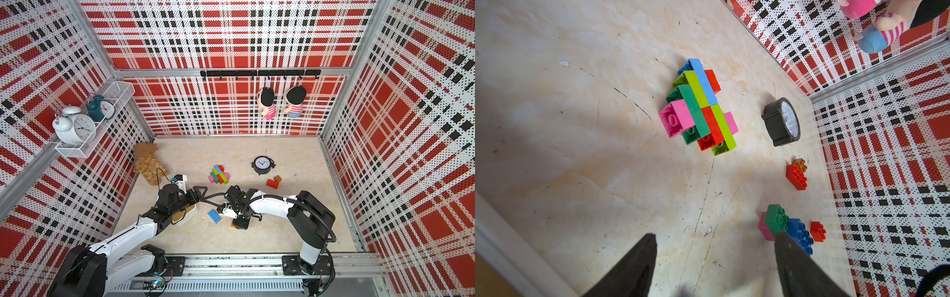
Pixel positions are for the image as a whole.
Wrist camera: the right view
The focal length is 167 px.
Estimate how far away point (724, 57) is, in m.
0.345
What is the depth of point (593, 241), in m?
0.134
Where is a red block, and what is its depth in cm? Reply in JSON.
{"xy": [796, 177], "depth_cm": 39.2}
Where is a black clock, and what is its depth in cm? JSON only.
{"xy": [782, 121], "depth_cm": 37.0}
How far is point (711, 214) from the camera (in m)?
0.222
